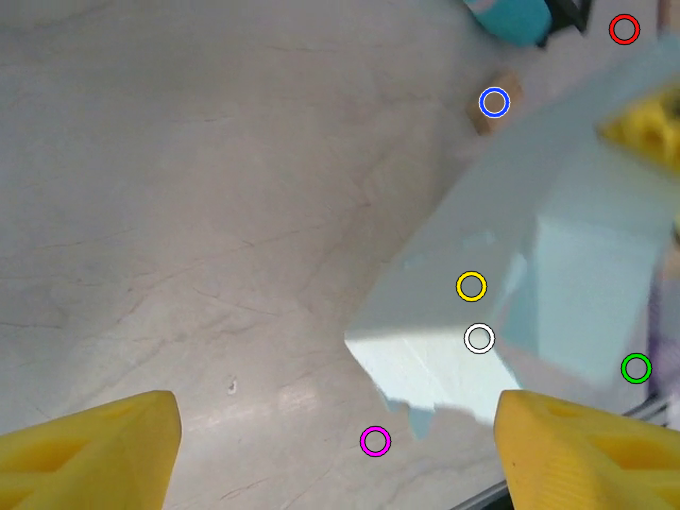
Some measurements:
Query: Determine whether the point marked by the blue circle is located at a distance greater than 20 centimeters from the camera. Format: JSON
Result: {"estimate": true}
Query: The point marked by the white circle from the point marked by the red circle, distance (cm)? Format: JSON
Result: {"estimate_cm": 56.8}
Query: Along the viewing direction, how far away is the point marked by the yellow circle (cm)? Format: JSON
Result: {"estimate_cm": 15.2}
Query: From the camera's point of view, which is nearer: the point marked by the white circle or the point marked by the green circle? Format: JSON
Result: {"estimate": "point marked by the white circle"}
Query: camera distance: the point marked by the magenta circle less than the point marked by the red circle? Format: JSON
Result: {"estimate": true}
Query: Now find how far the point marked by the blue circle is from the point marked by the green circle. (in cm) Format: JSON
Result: {"estimate_cm": 45.0}
